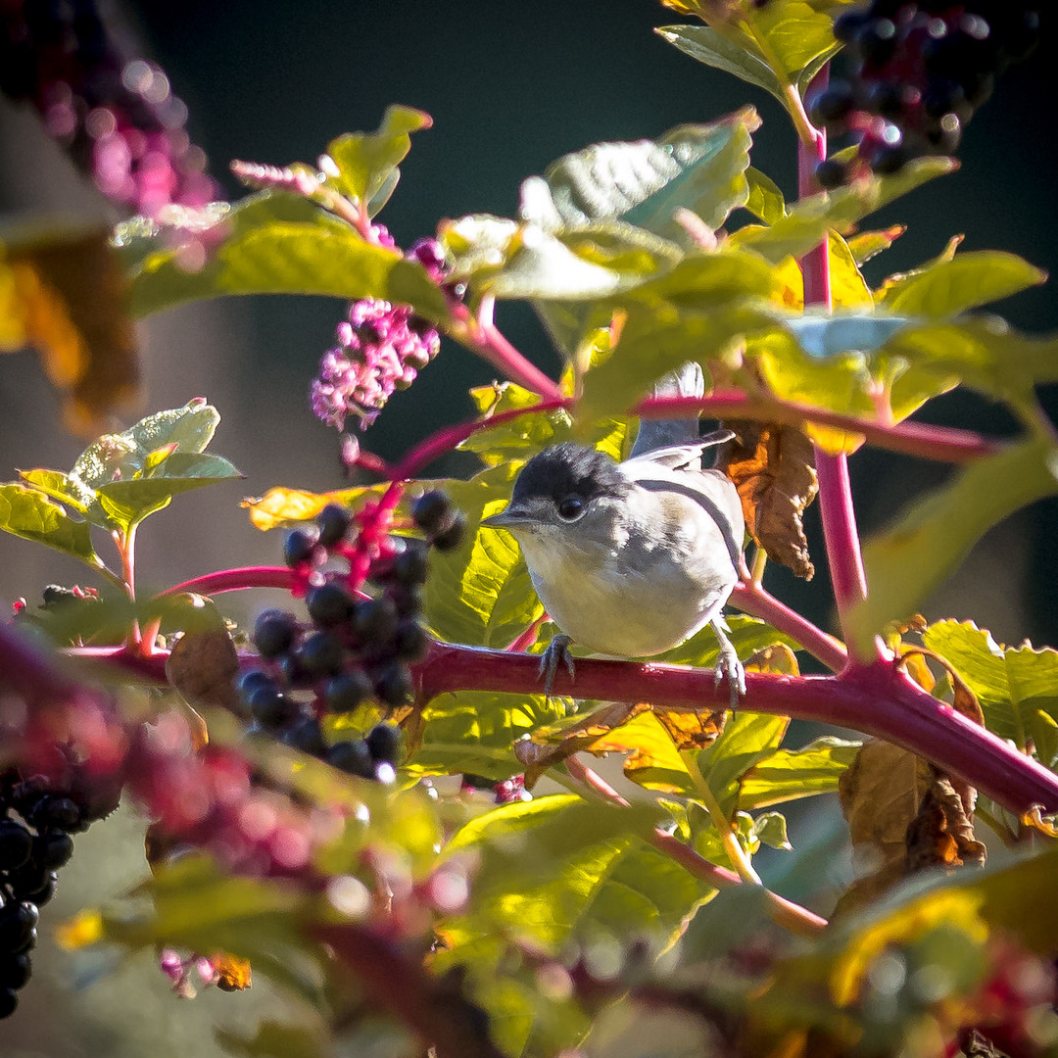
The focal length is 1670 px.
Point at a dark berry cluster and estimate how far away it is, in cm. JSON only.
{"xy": [348, 634], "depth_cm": 38.4}
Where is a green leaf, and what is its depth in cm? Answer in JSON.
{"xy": [286, 262], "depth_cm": 33.4}
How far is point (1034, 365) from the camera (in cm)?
30.5
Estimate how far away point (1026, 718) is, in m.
0.514
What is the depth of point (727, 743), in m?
0.510
